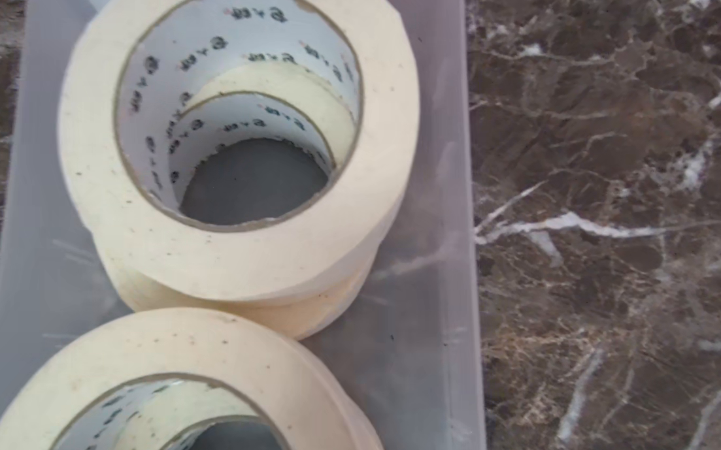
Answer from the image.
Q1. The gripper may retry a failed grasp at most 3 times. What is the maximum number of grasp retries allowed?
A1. 3 retries

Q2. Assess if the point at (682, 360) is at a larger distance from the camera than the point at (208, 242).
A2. Yes

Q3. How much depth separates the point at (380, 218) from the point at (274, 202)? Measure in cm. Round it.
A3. 8 centimeters

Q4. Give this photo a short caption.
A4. Rolls of cream tape in a plastic bin

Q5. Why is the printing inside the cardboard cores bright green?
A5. It isn't green; the printing looks dark.

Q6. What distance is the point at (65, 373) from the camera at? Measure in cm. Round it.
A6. 12 centimeters

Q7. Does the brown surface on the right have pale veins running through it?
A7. Yes, pale veins run through the brown surface.

